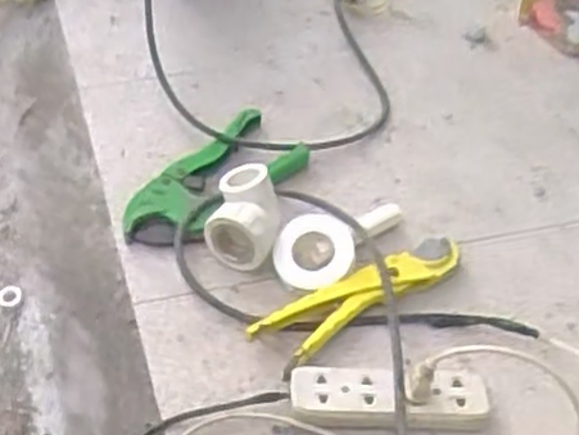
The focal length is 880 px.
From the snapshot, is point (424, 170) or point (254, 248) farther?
point (424, 170)

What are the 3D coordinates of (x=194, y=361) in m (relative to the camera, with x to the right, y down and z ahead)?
(-0.076, 0.115, 0.693)

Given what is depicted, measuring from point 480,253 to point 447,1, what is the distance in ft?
1.155

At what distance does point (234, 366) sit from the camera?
688 mm

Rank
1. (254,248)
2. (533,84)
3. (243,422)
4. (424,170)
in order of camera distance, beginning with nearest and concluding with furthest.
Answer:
(243,422), (254,248), (424,170), (533,84)

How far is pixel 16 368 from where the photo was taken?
715mm

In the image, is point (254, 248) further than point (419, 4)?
No

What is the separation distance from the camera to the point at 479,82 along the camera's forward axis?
949 millimetres

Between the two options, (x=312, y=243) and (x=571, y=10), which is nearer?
(x=312, y=243)

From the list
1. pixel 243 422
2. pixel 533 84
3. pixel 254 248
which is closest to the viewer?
pixel 243 422

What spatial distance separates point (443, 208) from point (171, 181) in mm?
248

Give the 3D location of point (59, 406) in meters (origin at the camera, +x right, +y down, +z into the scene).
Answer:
(-0.185, 0.152, 0.688)

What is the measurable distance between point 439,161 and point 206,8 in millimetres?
315

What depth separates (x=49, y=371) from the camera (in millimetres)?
712

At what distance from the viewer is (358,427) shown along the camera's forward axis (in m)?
0.648

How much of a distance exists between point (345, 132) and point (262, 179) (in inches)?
7.34

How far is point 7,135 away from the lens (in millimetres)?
896

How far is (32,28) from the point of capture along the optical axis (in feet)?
3.371

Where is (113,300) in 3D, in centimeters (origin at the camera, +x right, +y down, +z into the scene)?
(-15.0, 7.1, 73.7)

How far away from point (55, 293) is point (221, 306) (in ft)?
0.497

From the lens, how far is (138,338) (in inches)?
27.94

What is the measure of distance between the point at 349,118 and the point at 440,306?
250mm

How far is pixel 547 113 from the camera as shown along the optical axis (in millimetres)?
913
